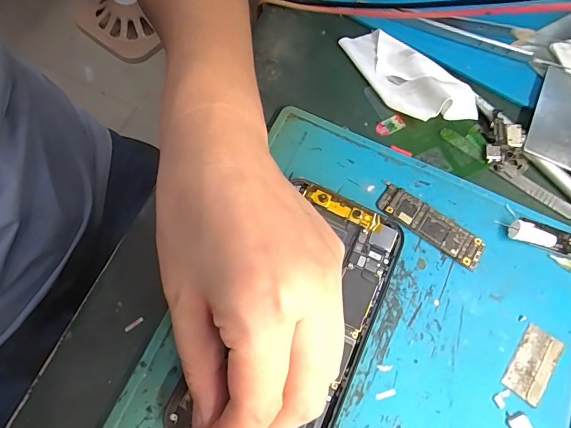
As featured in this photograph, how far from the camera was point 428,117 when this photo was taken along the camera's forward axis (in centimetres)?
25.5

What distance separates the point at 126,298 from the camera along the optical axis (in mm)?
199

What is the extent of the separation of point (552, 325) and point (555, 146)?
11.4 centimetres

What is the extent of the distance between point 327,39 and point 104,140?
0.30 metres

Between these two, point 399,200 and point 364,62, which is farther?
point 364,62

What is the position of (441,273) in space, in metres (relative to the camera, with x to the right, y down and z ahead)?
(0.088, 0.034, 0.225)

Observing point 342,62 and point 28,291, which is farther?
point 28,291

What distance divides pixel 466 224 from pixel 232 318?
167mm

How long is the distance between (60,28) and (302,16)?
3.862 feet

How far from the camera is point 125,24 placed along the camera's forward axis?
3.679 ft

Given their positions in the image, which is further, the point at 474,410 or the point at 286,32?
the point at 286,32

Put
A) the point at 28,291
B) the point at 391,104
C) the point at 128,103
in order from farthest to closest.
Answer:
1. the point at 128,103
2. the point at 28,291
3. the point at 391,104

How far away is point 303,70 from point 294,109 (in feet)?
0.12

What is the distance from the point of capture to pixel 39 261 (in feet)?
1.01

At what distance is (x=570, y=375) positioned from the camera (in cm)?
21.0

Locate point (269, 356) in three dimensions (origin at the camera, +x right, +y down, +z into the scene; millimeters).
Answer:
(-6, 49, 130)

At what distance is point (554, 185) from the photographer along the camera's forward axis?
0.25m

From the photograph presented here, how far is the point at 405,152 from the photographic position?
249mm

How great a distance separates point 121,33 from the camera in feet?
3.71

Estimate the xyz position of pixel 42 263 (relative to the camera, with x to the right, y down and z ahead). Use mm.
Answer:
(-208, 43, 312)

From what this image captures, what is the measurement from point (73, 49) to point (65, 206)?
1030mm

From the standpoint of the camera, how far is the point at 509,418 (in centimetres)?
19.9

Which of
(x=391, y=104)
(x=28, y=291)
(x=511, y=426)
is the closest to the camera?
(x=511, y=426)
